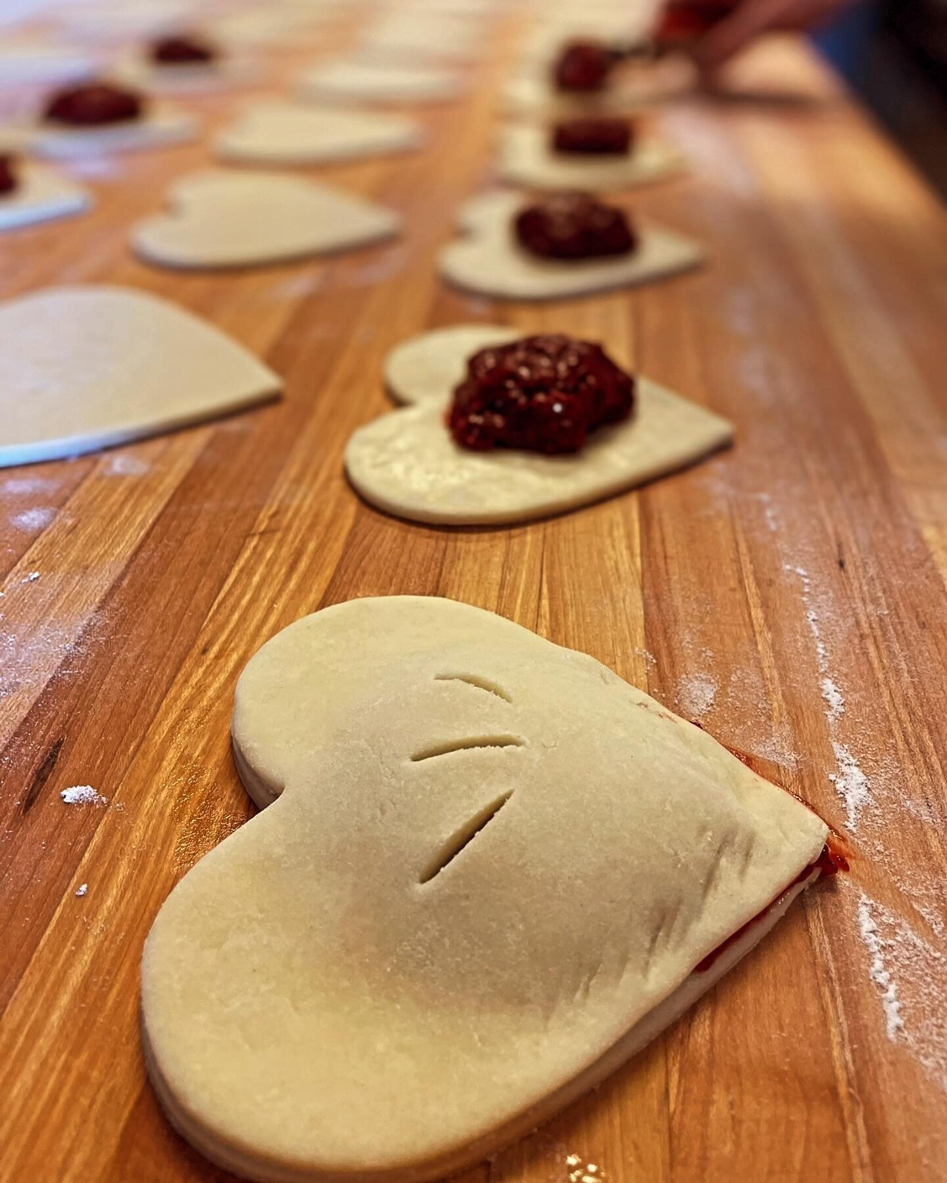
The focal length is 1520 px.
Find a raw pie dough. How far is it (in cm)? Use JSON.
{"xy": [509, 474], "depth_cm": 40.3}
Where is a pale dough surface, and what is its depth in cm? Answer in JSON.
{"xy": [257, 221], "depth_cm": 55.9}
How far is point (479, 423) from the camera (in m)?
0.41
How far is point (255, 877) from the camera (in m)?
0.30
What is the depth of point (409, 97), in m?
0.77
